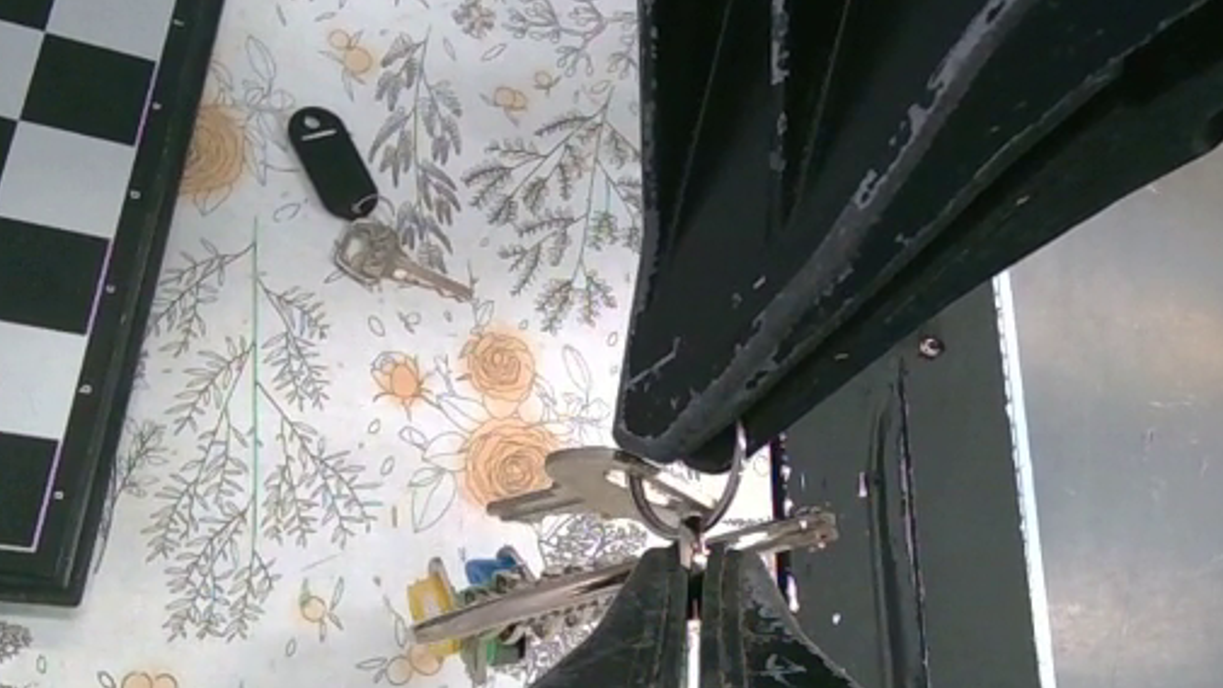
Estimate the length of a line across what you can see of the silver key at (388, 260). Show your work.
Real size ≈ 5.2 cm
Opposite edges: (342, 237), (465, 299)
Apparent size = √((465 - 342)² + (299 - 237)²) = 138 px
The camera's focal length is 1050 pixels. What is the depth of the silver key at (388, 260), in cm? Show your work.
Depth = focal length · real size / apparent size = 1050 · 5.2 / 138 = 39.6 cm
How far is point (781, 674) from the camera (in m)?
0.096
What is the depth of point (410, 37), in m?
0.432
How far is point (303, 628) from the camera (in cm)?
35.8
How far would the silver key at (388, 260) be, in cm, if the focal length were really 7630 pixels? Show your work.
Depth = focal length · real size / apparent size = 7630 · 5.2 / 138 = 287.5 cm
